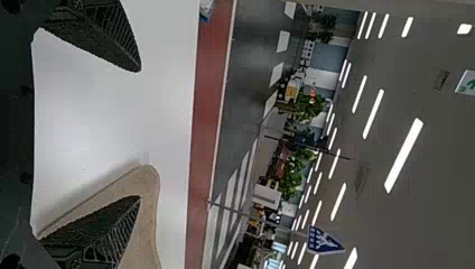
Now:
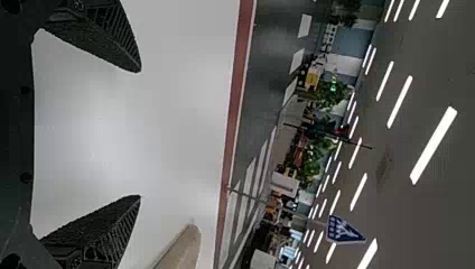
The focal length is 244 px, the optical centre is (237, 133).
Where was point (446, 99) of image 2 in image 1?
[414, 111]
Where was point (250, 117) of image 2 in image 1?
[230, 129]
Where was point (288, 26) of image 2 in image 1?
[266, 41]
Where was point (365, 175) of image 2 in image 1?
[344, 185]
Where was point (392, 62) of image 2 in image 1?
[365, 76]
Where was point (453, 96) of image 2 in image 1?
[419, 109]
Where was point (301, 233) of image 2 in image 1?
[285, 246]
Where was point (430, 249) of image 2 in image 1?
[405, 255]
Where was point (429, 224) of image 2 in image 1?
[403, 231]
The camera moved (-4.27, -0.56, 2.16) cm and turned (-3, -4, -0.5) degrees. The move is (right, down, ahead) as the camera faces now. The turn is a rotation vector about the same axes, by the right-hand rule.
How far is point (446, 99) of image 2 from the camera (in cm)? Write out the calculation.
Same point in image 1: (414, 111)
Lens distortion: small
With the camera's turn undone = (414, 111) rotated by (3, 4, 0.5) degrees = (443, 98)
Parallax in x = 443 − 446 = -3 px, too small to triangulate
Depth ≈ 354.8 cm
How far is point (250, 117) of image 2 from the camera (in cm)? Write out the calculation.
Same point in image 1: (230, 129)
Lens distortion: small
With the camera's turn undone = (230, 129) rotated by (3, 4, 0.5) degrees = (247, 116)
Parallax in x = 247 − 250 = -3 px, too small to triangulate
Depth ≈ 378.8 cm
